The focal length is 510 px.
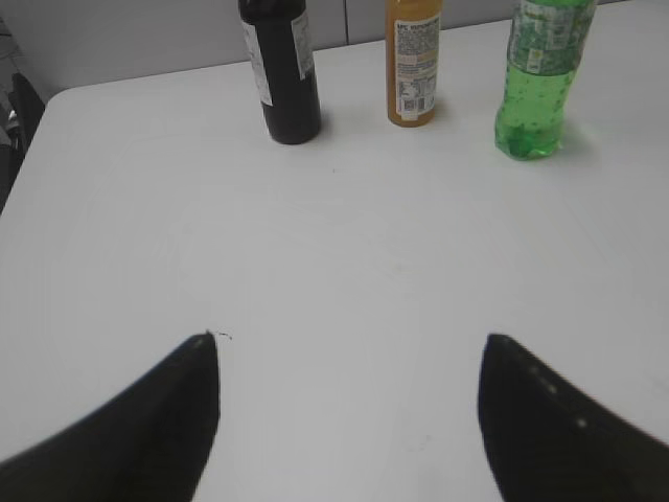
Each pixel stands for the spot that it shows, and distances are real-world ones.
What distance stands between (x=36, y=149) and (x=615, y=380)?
1.997 ft

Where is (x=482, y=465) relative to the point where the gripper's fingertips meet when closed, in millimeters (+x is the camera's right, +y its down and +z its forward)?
(89, 113, 208)

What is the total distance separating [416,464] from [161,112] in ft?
1.591

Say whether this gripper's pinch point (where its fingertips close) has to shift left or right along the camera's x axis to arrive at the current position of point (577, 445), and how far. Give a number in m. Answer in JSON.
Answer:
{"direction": "right", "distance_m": 0.033}

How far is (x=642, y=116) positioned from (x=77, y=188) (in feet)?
1.911

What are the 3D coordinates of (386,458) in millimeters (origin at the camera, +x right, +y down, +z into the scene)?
(31, 144, 335)

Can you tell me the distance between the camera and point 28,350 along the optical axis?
1.335 ft

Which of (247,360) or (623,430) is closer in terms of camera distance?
(623,430)

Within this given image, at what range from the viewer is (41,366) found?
0.397 metres

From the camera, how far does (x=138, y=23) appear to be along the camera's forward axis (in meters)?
0.615

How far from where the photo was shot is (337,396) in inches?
14.39

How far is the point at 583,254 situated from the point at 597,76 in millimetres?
266

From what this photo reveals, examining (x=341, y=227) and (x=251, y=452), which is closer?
(x=251, y=452)

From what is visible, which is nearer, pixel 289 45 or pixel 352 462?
pixel 352 462

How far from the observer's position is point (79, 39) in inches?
24.41

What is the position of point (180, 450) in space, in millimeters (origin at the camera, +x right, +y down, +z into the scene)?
(-29, 39, 95)

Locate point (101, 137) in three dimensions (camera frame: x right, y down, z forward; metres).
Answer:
(-0.269, -0.113, 0.590)

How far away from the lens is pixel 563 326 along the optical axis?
38.3cm

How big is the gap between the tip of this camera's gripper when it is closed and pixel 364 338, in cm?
27.9

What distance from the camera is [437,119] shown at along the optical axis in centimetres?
56.0

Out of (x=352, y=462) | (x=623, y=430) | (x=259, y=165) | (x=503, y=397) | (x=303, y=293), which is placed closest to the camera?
(x=623, y=430)

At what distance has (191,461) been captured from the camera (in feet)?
0.334

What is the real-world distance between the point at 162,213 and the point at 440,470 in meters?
0.338

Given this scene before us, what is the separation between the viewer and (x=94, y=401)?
377 mm

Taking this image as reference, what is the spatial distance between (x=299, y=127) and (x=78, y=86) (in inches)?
12.96

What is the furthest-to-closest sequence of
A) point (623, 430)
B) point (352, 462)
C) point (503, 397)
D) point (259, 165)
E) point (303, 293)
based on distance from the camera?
point (259, 165)
point (303, 293)
point (352, 462)
point (503, 397)
point (623, 430)

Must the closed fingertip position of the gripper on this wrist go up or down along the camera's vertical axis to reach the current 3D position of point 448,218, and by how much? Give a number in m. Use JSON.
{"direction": "up", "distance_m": 0.049}
